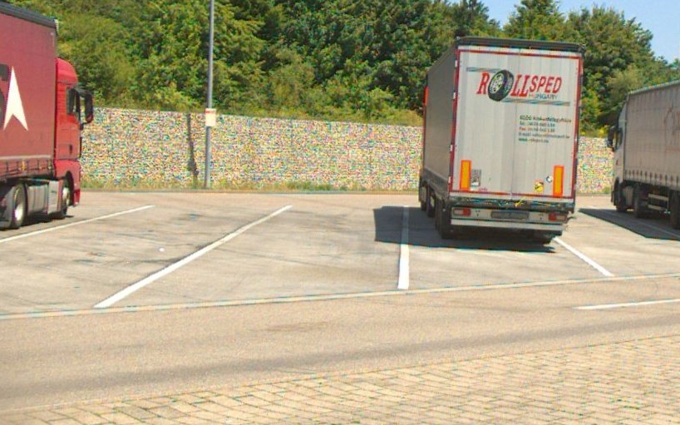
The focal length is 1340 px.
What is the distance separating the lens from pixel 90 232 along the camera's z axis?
26.7 m

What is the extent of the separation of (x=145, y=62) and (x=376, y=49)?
41.4 feet

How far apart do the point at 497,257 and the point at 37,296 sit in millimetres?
10595

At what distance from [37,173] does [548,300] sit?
44.6ft

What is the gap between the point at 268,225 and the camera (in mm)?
30773

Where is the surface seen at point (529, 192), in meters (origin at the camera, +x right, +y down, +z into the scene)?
(3.77, -0.38, 26.50)

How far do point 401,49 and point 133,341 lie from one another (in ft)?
160

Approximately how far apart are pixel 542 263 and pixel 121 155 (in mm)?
25483

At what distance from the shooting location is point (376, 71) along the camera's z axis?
58.9 m

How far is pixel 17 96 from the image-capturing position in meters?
25.7

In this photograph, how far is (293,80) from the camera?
55.0 meters

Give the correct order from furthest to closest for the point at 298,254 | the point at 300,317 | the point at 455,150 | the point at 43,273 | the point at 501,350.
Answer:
the point at 455,150
the point at 298,254
the point at 43,273
the point at 300,317
the point at 501,350

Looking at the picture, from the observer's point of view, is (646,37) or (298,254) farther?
(646,37)

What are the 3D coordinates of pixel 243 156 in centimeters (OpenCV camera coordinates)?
(-358, -196, 5022)

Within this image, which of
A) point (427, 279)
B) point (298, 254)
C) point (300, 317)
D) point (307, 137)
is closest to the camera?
point (300, 317)

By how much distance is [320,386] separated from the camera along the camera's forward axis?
882 centimetres

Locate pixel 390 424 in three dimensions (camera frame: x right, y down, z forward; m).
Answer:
(0.29, 1.14, 7.58)

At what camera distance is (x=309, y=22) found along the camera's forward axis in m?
57.2

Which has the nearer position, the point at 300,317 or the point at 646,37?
the point at 300,317

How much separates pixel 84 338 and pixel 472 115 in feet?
49.4

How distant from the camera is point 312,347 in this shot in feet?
38.9

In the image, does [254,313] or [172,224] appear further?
[172,224]

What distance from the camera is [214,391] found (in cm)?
846
